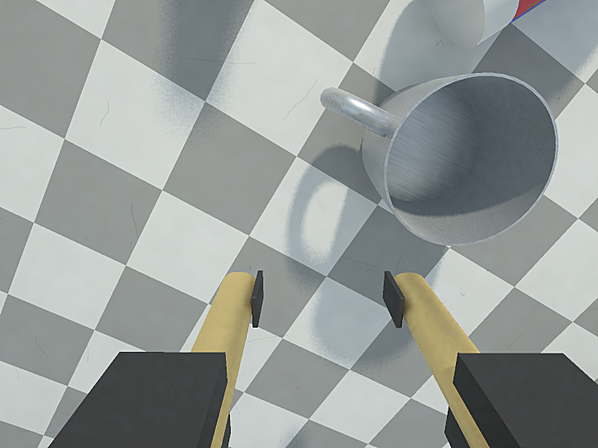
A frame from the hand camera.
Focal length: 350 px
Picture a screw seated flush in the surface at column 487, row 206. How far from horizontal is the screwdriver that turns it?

about 2 deg

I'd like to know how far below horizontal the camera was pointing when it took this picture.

about 69 deg

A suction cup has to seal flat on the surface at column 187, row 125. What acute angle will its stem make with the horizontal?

about 90 deg

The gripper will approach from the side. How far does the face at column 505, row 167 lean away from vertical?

about 3 deg

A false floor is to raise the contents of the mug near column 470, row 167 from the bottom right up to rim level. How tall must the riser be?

about 0.057 metres

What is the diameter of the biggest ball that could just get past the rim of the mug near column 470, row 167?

about 0.072 metres

